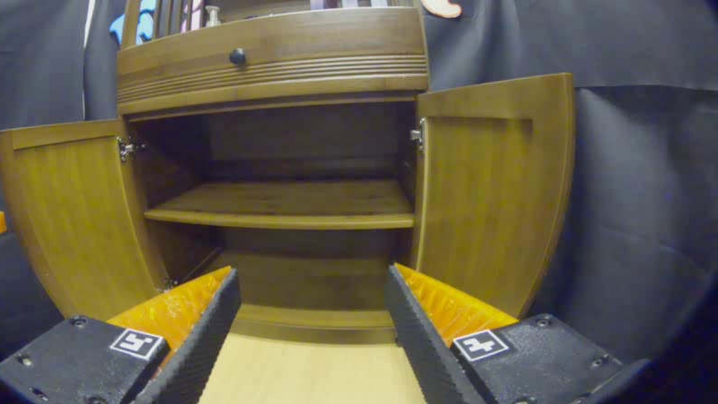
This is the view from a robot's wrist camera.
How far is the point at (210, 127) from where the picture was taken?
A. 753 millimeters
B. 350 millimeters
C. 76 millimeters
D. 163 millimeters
A
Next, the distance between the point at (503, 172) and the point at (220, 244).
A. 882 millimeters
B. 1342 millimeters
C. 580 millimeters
A
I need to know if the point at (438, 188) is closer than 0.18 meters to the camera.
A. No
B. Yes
A
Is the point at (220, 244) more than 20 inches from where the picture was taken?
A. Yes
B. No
A
